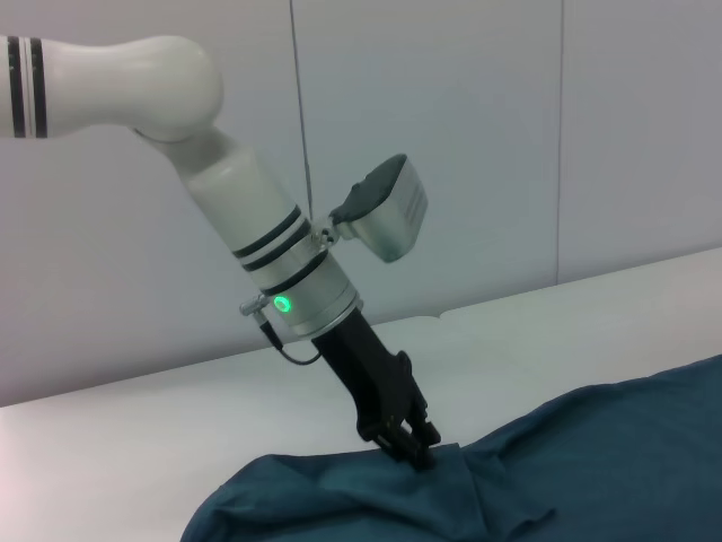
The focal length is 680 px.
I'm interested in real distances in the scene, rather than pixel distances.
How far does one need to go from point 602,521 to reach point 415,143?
515 mm

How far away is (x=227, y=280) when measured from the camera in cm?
84.2

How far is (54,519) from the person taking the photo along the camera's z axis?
571 mm

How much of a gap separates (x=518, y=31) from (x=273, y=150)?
0.355m

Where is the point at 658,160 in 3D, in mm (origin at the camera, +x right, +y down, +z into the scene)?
(436, -168, 1037)

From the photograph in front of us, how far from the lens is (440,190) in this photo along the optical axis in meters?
0.908

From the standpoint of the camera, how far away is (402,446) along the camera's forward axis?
548mm

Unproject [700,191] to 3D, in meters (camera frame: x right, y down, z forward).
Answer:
(0.524, -0.129, 1.091)

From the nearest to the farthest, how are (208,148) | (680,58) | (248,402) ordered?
(208,148)
(248,402)
(680,58)

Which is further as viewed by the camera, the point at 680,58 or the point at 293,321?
the point at 680,58

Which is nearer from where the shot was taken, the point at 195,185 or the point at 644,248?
the point at 195,185

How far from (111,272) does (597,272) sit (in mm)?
708

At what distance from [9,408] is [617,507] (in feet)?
2.102

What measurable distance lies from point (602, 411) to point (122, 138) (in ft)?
1.892

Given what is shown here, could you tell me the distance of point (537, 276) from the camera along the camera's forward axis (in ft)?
3.348

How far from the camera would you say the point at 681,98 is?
101.5cm

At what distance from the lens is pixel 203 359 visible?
2.843 ft

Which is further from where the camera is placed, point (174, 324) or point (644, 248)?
point (644, 248)

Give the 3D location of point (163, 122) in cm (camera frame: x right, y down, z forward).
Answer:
(-13.3, -9.8, 44.7)

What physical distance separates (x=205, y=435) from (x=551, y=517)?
13.42 inches

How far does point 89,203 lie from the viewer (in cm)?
76.5

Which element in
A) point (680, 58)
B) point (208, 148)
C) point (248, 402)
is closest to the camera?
point (208, 148)

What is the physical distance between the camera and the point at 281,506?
542 mm
